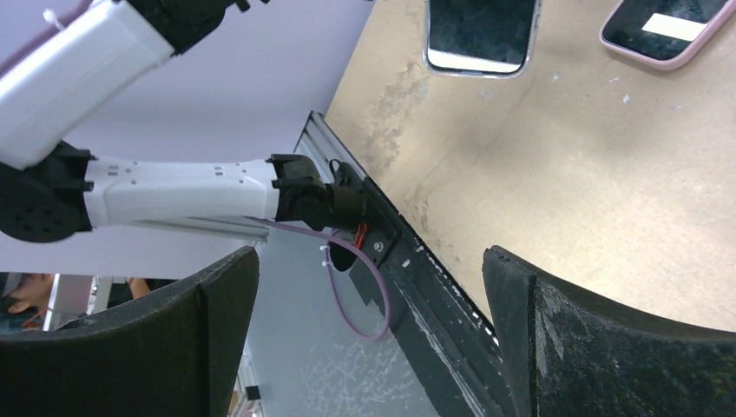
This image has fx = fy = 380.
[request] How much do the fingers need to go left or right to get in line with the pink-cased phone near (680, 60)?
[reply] 22 cm to the right.
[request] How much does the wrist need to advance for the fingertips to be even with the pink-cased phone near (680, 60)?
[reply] 17 cm.
